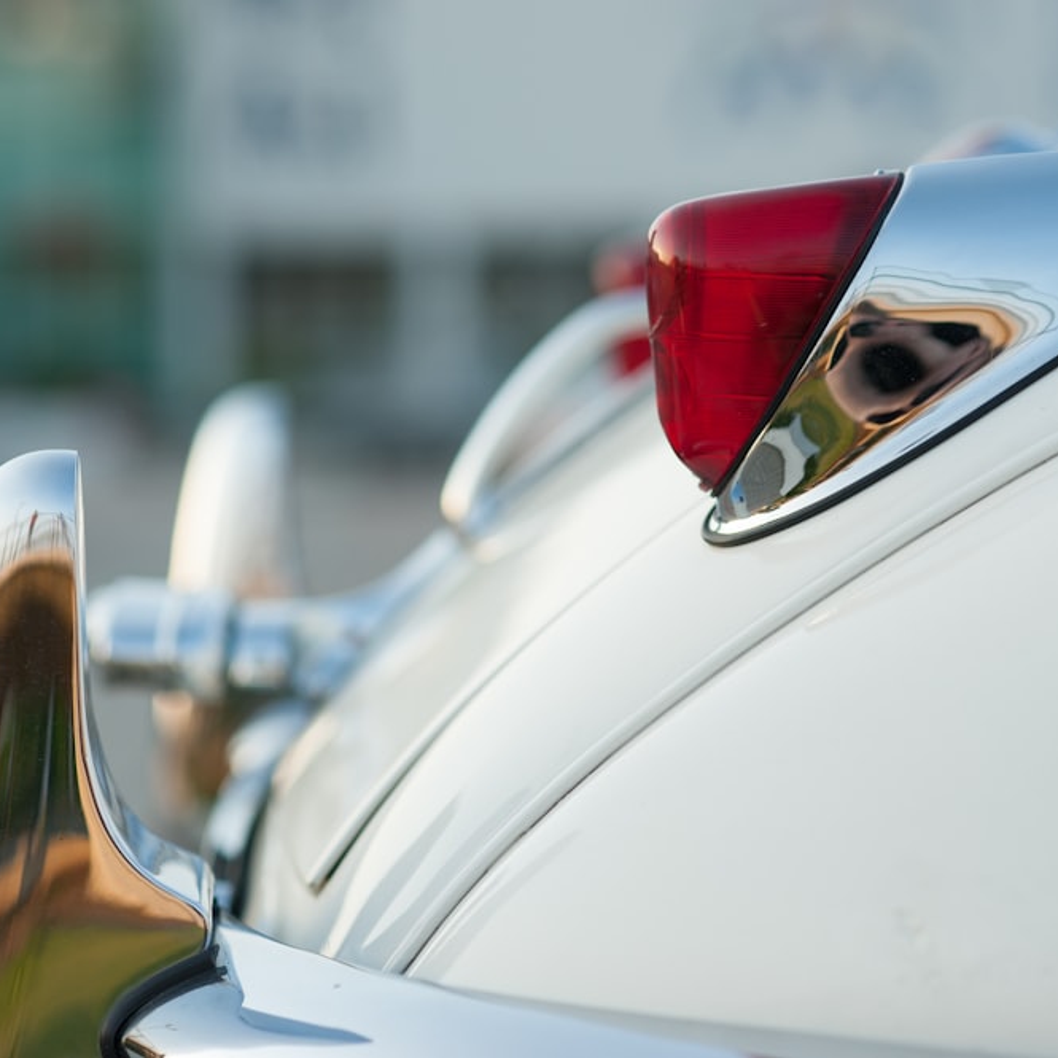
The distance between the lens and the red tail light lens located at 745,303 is 67.1 cm.
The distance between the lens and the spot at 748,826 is 66.6 cm.
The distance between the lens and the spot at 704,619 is 69.2 cm.
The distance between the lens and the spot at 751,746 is 67.0 cm.
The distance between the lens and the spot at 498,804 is 69.7 cm.
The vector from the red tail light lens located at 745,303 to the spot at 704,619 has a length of 10.0 cm.
